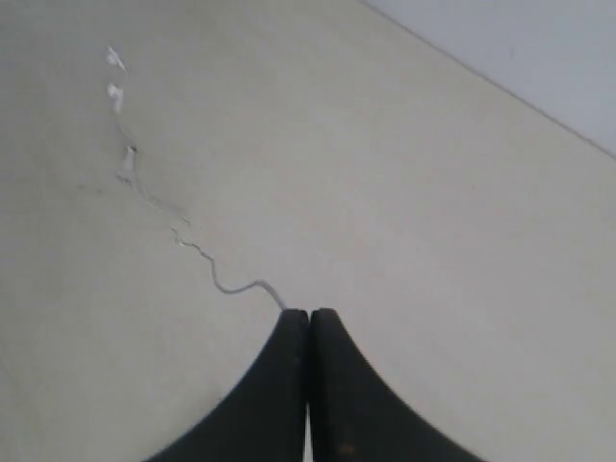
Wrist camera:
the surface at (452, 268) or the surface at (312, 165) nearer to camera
the surface at (452, 268)
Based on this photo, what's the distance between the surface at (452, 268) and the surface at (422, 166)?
9.8 cm
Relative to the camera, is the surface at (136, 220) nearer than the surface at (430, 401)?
no
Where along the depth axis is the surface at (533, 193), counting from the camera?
38.5 cm
